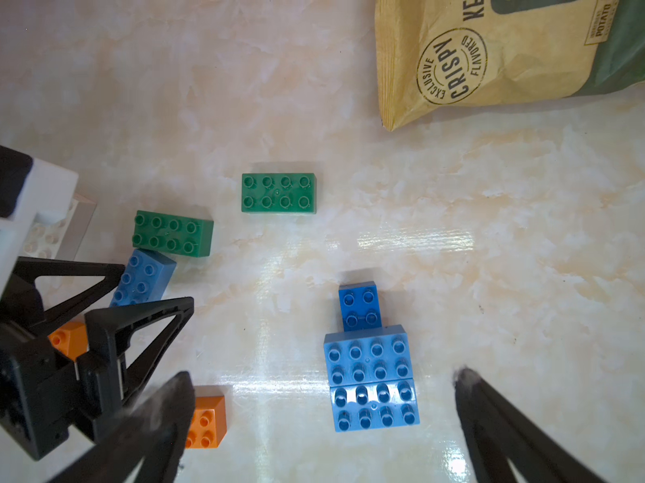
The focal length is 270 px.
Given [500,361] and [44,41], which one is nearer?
[500,361]

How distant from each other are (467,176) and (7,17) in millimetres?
489

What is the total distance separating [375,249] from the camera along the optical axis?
0.24 m

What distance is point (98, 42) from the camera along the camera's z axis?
0.27 m

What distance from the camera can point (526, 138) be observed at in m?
0.24

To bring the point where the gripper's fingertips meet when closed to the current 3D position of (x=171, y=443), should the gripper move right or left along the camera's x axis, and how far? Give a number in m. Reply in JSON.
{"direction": "left", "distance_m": 0.048}

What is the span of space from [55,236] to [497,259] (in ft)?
1.32

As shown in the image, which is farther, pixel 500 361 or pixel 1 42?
pixel 1 42

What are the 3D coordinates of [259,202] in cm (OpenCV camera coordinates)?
(-5.5, -3.2, 23.3)

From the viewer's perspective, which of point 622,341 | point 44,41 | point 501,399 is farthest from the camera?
point 44,41

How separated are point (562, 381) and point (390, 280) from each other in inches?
6.37

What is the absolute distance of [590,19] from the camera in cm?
16.8

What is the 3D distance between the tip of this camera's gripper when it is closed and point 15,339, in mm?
143

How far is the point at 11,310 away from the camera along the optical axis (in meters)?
0.13

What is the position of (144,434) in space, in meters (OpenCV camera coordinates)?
(-0.048, 0.049, 0.074)

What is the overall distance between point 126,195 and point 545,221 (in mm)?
388

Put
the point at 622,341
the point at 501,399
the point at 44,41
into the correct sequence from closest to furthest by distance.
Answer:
the point at 501,399
the point at 622,341
the point at 44,41

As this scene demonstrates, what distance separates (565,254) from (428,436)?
188mm

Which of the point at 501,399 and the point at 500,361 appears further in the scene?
the point at 500,361

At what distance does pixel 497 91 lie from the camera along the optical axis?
19.7 centimetres

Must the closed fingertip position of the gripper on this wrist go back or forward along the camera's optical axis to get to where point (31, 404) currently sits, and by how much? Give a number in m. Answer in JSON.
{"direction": "forward", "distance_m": 0.031}

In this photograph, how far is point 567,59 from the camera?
0.587 feet

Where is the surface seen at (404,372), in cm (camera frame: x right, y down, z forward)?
(6.1, 9.0, 20.4)

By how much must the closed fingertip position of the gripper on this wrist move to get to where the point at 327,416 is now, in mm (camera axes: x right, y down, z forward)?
(4, 99, 152)

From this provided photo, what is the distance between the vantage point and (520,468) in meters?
0.07

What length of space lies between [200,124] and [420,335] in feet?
0.90

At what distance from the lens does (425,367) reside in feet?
0.79
